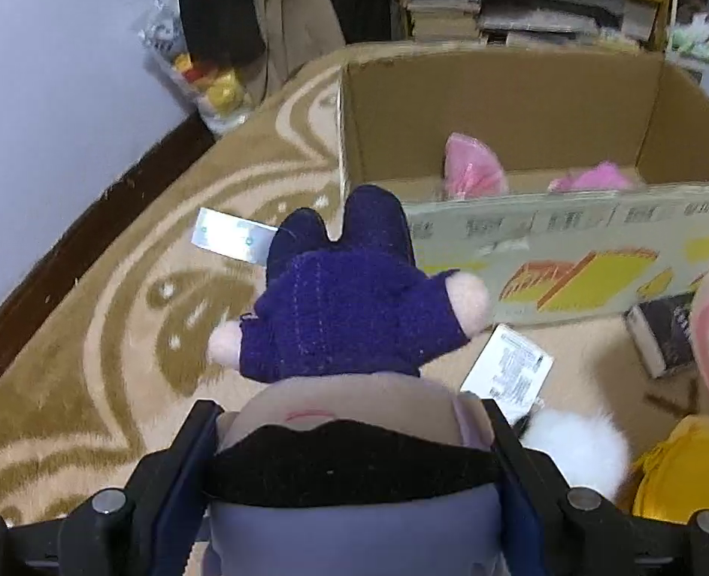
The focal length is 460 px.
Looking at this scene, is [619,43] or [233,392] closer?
[233,392]

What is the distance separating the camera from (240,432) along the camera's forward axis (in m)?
0.090

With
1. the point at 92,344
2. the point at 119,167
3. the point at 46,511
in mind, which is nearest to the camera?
the point at 46,511

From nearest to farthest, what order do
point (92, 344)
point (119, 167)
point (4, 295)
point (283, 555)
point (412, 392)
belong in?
point (283, 555) → point (412, 392) → point (92, 344) → point (4, 295) → point (119, 167)

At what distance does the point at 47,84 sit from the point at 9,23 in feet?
0.618

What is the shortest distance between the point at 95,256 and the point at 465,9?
1.142 meters

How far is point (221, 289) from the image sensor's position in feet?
1.068

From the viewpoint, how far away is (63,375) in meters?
0.290

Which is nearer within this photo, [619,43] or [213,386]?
[213,386]

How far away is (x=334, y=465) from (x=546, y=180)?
0.325m

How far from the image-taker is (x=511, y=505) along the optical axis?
0.076 meters

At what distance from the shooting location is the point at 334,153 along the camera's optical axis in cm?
42.9

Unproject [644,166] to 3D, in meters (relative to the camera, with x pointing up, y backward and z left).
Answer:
(0.101, -0.322, -0.242)

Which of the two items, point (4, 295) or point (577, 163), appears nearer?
point (577, 163)

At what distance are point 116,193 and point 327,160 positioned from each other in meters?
0.926

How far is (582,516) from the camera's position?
65 millimetres

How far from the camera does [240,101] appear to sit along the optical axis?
3.703 ft

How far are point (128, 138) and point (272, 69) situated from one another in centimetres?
42.9

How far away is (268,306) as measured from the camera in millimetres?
104

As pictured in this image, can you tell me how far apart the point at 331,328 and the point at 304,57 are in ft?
3.938

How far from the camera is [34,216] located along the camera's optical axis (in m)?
0.910

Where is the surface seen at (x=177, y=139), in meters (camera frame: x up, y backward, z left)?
(0.440, -1.256, 0.521)

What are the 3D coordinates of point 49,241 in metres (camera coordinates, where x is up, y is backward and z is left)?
(0.116, -0.973, 0.757)
